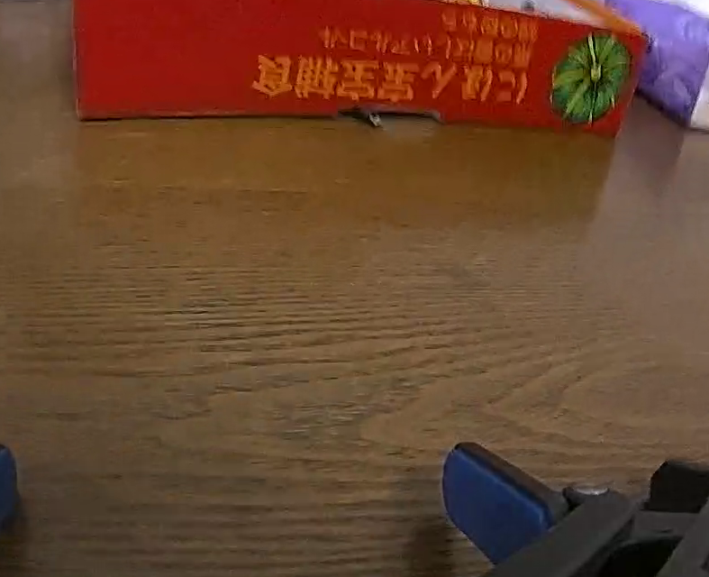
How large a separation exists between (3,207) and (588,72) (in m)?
0.324

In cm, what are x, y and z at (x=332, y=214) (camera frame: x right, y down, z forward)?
(-0.9, -3.0, 27.2)

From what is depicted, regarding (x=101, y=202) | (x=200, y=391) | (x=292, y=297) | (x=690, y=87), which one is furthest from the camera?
(x=690, y=87)

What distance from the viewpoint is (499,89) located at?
1.196 ft

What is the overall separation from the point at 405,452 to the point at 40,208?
0.558 feet

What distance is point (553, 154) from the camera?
1.192ft

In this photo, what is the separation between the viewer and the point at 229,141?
0.312 metres

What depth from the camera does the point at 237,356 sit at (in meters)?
0.198

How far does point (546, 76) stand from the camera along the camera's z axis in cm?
36.6

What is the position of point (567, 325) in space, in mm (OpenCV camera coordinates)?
(78, 13, 239)

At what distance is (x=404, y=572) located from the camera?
0.493 ft

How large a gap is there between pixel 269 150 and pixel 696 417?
218 millimetres

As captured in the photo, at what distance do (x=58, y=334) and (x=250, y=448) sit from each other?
72 mm

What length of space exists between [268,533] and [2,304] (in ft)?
0.383

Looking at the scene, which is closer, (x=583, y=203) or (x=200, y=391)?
(x=200, y=391)

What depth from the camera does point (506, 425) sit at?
194mm

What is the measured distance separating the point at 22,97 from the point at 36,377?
218 millimetres

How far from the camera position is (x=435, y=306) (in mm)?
235

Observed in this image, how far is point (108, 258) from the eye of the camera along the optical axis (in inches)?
8.91

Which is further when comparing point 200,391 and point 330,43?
point 330,43

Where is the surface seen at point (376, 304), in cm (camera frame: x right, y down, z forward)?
(0.7, 0.5, 22.9)

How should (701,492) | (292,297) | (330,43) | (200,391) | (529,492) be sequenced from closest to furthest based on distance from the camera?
(529,492)
(701,492)
(200,391)
(292,297)
(330,43)

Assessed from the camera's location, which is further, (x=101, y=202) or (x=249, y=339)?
(x=101, y=202)
